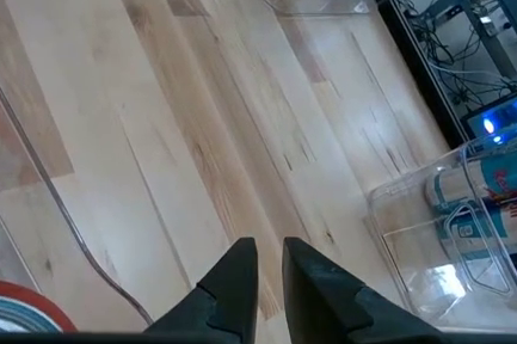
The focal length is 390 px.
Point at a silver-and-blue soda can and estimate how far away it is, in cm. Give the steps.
Location: (505, 176)
Endpoints: (497, 154), (512, 198)
Apparent size = √((512 − 497)² + (198 − 154)²) = 46 px
Actual size ≈ 4.7 cm
Depth = focal length × actual size / apparent size = 390 × 4.7 / 46 = 39.8 cm
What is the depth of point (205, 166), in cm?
30.2
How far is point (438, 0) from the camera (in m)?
2.683
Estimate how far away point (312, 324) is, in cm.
7.7
